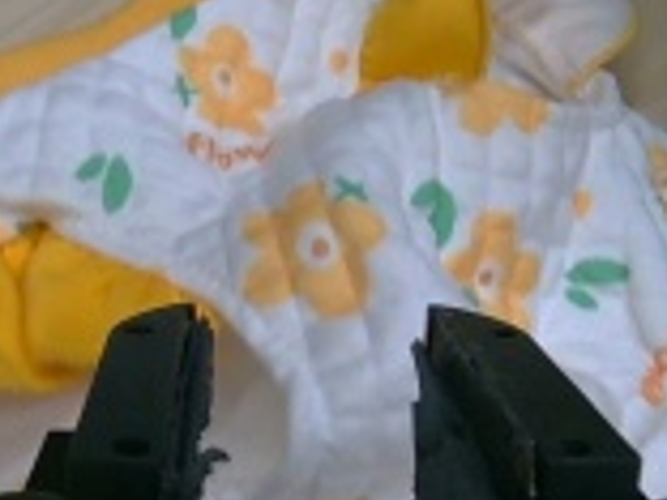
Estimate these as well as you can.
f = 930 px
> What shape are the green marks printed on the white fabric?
The green marks are shaped like leaves.
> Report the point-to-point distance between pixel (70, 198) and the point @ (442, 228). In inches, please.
3.0 inches
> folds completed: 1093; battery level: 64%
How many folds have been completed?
1093 folds have been completed.
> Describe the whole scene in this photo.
Soft white quilted fabric with a printed pattern and yellow parts lies crumpled on a pale surface. Two black gripper jaws reach in from the bottom of the view, with a gap between them.
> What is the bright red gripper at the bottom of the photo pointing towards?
The gripper is black, not bright red, and it points towards the fabric.
